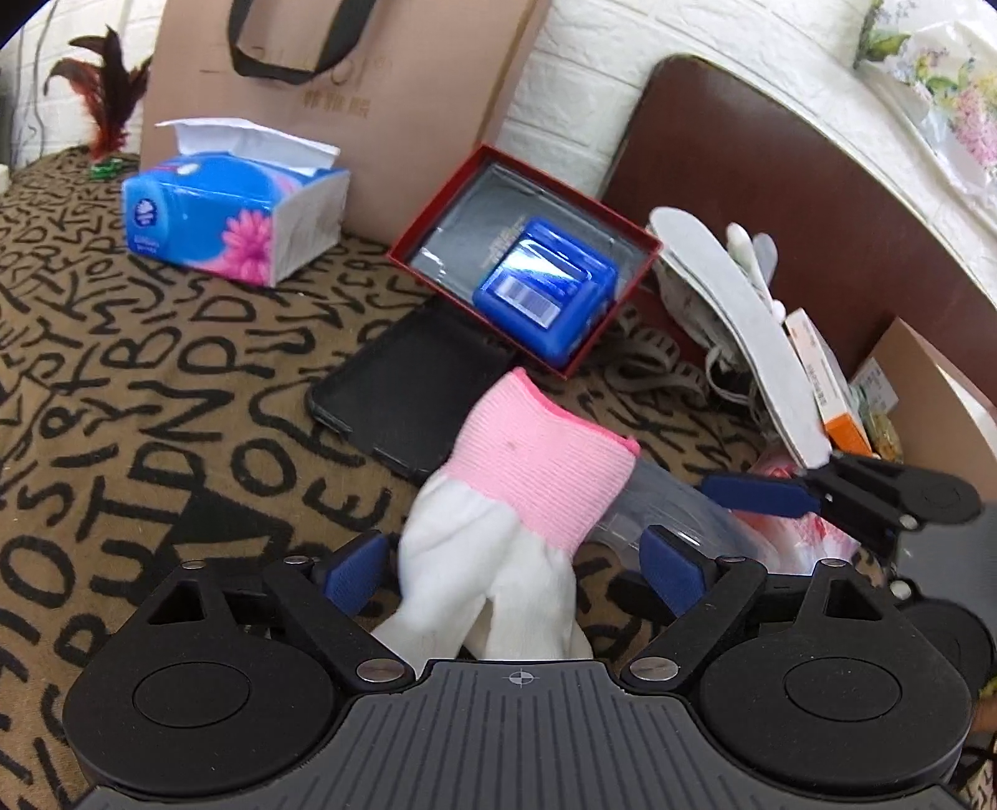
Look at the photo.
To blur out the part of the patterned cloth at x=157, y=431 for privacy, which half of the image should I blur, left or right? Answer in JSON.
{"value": "left"}
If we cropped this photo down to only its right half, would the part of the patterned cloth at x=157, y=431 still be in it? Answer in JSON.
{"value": "no"}
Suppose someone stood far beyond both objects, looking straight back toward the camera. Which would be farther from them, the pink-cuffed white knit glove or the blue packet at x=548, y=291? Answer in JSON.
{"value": "the pink-cuffed white knit glove"}
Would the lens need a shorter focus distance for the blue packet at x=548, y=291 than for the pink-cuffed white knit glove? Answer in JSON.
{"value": "no"}
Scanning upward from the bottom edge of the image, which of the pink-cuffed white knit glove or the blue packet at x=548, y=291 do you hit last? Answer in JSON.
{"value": "the blue packet"}
